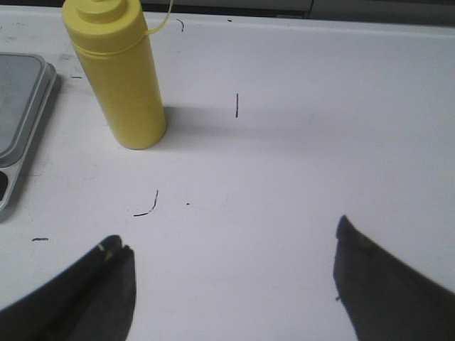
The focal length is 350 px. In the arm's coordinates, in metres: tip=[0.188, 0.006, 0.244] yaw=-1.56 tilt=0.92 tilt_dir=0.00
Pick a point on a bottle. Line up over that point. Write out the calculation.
Bottle: at (108, 33)
Where the gripper would land: (231, 336)
Gap right in the image ~ -0.089 m
Gap up in the image ~ 0.188 m
Image right, in the arm's axes = (cos(yaw), sin(yaw)) = (cos(-1.56), sin(-1.56)) = (0.011, -1.000)
Image up, in the arm's axes = (-sin(yaw), cos(yaw)) = (1.000, 0.011)
Move = gap right * image right + gap up * image up = -0.089 * (0.011, -1.000) + 0.188 * (1.000, 0.011) = (0.187, 0.091) m
Goal = tip + move = (0.188, 0.006) + (0.187, 0.091) = (0.375, 0.097) m
Distance to move = sqrt(0.187**2 + 0.091**2) = 0.208 m
Lined up before moving (within 0.02 m)? 0.208 >= 0.02, so no
